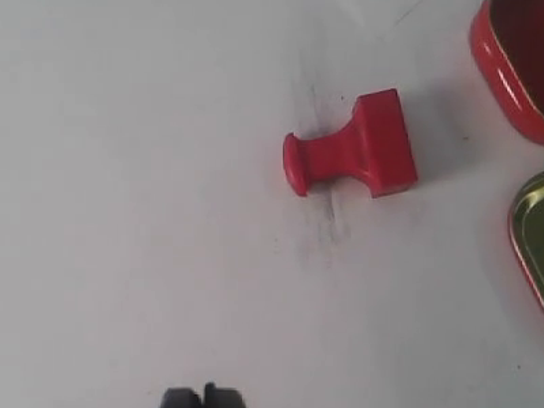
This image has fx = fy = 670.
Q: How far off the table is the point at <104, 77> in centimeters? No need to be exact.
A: 0cm
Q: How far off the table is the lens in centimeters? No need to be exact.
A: 29cm
